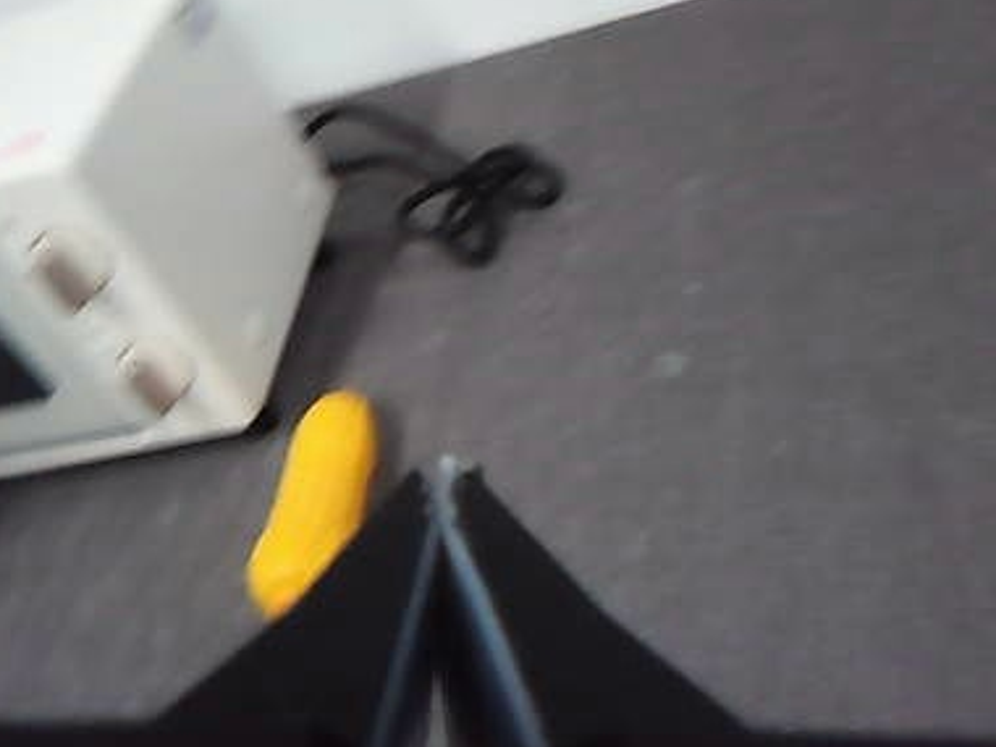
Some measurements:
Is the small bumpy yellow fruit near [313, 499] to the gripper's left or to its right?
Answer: Left
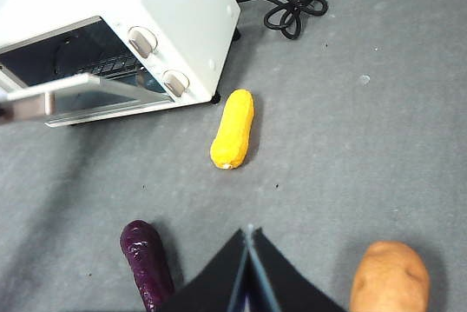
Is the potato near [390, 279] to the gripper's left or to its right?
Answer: Right
